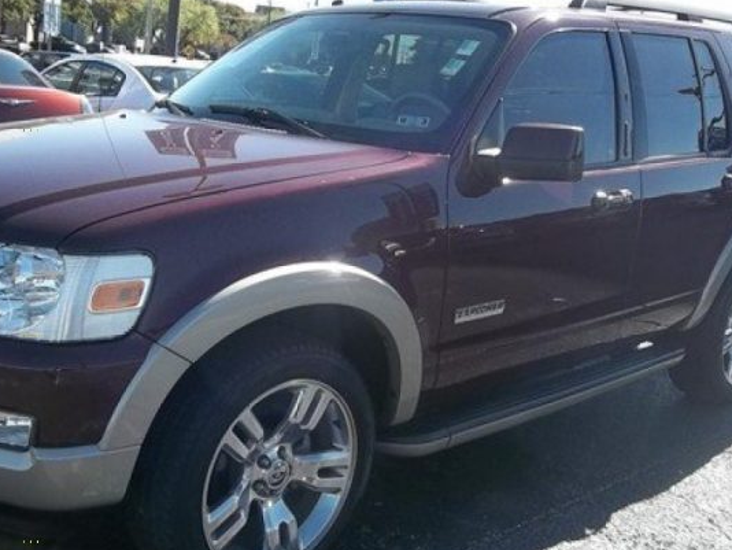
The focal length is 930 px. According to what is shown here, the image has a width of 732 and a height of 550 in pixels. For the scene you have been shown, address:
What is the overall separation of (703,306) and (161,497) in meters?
3.08

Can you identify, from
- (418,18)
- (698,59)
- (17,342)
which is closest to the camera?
(17,342)

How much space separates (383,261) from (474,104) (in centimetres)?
75

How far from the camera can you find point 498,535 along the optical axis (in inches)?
137

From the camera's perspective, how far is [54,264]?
2.33 meters

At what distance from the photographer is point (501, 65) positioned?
340 cm

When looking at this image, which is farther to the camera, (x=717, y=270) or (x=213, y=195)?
(x=717, y=270)

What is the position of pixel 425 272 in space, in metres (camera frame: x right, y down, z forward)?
(0.19, -0.01, 3.05)

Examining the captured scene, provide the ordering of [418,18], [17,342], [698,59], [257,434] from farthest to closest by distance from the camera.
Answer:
1. [698,59]
2. [418,18]
3. [257,434]
4. [17,342]

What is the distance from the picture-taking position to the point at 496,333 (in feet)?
11.2

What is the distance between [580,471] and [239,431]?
6.48 feet

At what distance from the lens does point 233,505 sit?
2.74 metres

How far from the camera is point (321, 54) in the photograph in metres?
3.88

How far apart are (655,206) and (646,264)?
25 centimetres

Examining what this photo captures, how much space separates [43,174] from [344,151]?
101 cm

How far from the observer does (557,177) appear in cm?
313

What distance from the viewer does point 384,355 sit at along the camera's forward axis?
3.11m

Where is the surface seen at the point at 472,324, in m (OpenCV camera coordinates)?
(0.37, 0.17, 3.29)

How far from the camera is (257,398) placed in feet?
8.67

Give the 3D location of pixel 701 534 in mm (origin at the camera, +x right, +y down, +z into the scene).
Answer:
(1285, 997, 3691)

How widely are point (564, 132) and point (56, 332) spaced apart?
1.74 meters

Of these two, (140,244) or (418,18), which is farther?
(418,18)
